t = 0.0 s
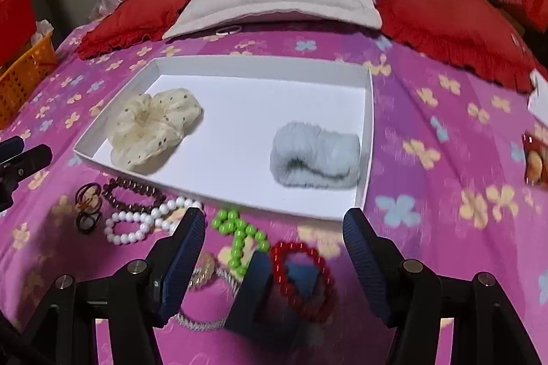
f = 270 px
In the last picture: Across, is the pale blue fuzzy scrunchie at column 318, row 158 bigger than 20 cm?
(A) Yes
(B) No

B

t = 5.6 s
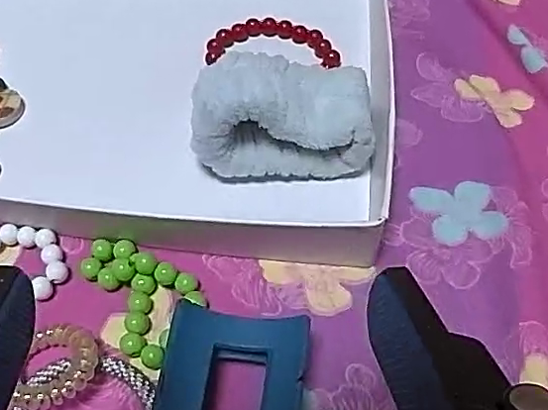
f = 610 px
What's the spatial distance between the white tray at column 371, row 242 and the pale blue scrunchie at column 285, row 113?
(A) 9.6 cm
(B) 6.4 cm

B

